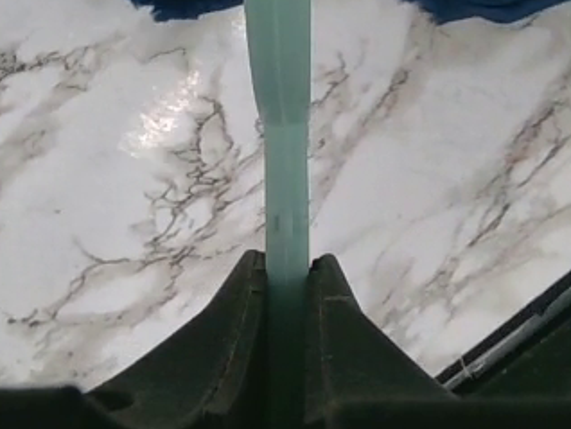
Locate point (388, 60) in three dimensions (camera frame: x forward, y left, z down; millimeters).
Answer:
(298, -45, -66)

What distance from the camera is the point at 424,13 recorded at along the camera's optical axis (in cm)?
28.8

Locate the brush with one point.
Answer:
[277, 9]

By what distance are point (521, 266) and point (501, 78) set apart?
0.398 ft

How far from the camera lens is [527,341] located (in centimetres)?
42.7

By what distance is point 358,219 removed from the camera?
1.133 ft

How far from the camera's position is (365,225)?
1.144 ft

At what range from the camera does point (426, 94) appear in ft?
1.02

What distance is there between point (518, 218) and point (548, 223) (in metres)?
0.02

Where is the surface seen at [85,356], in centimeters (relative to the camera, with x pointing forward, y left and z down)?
(36.4, 10.1, 7.1)

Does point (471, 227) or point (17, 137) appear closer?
point (17, 137)

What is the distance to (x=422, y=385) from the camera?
8.0cm

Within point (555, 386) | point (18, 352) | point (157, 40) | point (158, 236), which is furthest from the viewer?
point (555, 386)

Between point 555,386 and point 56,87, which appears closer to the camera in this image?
point 56,87

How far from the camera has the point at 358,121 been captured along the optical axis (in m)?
0.31

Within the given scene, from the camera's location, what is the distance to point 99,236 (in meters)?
0.32

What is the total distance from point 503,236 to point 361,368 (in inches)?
12.01

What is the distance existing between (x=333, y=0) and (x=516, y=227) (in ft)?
0.54
